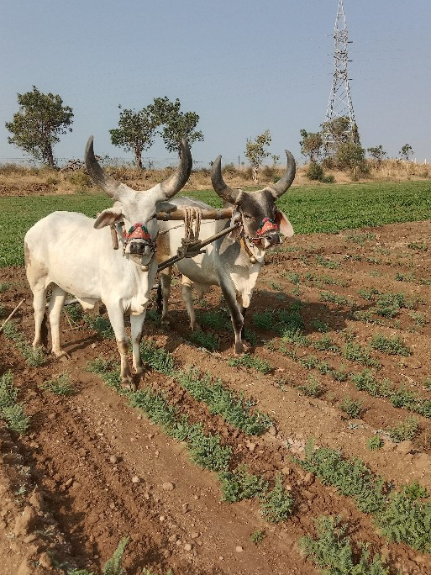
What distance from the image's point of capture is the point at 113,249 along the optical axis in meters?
5.89

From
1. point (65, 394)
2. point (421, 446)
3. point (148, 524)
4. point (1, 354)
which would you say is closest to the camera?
point (148, 524)

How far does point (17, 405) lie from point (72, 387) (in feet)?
2.79

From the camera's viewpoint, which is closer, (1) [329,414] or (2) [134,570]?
(2) [134,570]

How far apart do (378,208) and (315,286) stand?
1547 cm

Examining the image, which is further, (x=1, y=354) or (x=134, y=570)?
(x=1, y=354)

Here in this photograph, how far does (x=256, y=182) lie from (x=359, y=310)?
40400 millimetres

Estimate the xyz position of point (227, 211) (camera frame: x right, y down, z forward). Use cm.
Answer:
(16, -107, 666)

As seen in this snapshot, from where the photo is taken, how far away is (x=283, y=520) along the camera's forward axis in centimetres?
400

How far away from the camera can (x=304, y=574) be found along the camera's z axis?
11.7ft

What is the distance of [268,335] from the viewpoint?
7858 mm

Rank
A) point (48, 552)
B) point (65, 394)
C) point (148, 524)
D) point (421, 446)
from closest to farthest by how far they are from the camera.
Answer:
point (48, 552)
point (148, 524)
point (421, 446)
point (65, 394)

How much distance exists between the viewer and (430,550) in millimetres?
3715

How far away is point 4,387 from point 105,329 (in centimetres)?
232

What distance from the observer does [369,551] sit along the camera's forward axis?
369 cm

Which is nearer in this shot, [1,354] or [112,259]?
[112,259]

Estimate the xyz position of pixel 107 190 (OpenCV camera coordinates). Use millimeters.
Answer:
(-1283, -1149, 5583)

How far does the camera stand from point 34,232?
22.2 ft

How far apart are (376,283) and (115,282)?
6.74 meters

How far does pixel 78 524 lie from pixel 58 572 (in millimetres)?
713

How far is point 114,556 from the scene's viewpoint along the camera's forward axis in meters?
3.36

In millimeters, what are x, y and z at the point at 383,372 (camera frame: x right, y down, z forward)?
(2282, 1155, 6564)

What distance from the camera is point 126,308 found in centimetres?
608
